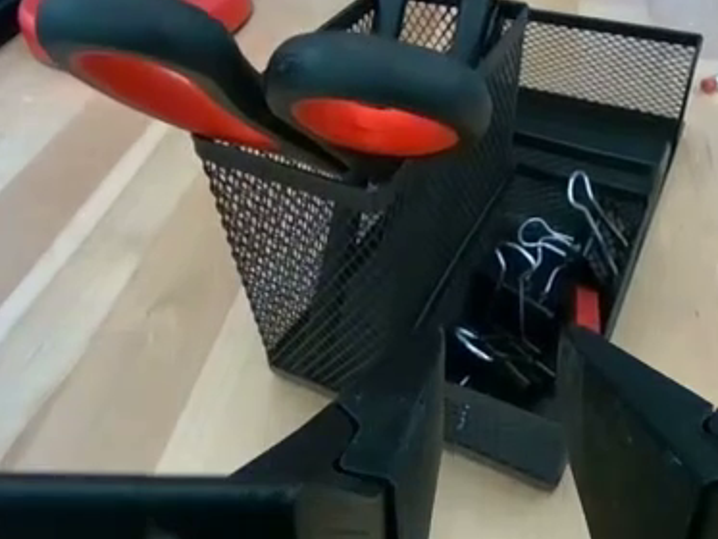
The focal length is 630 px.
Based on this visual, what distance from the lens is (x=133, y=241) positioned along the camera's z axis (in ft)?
0.914

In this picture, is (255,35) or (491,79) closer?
(491,79)

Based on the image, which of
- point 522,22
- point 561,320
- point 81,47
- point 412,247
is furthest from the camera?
point 561,320

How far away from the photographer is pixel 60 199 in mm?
307

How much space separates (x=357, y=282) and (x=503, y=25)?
98mm

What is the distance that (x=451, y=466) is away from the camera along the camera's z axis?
0.189 metres

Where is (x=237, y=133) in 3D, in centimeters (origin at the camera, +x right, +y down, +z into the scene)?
(-2.5, -2.8, 13.1)

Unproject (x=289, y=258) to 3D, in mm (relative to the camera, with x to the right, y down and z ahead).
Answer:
(-18, -3, 167)

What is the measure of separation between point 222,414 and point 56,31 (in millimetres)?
147

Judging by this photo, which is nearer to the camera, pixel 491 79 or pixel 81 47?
pixel 81 47

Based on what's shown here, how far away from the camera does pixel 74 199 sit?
0.306m

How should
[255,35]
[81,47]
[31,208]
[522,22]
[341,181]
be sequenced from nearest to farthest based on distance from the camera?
[81,47], [341,181], [522,22], [31,208], [255,35]

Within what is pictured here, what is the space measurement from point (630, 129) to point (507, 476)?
191 millimetres

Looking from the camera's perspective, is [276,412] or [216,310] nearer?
[276,412]

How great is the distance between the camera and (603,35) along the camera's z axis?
11.10 inches

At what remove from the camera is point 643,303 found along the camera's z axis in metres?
0.223

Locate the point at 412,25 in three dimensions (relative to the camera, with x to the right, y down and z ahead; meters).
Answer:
(0.019, -0.085, 0.214)

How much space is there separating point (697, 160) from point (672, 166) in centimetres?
1.4

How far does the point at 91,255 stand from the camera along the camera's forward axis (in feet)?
0.904

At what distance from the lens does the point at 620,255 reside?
0.681ft

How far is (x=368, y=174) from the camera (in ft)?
0.448

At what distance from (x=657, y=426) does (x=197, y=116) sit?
97 millimetres

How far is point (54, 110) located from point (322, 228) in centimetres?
27.8
